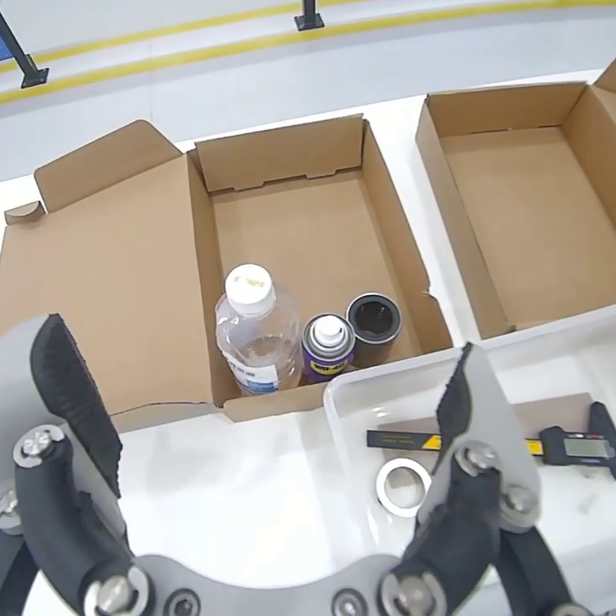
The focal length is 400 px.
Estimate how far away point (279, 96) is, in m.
1.797
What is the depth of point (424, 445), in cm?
36.8
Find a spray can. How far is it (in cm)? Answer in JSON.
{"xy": [327, 335], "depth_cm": 31.1}
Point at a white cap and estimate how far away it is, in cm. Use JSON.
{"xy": [251, 290], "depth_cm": 24.9}
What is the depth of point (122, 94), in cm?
189.4
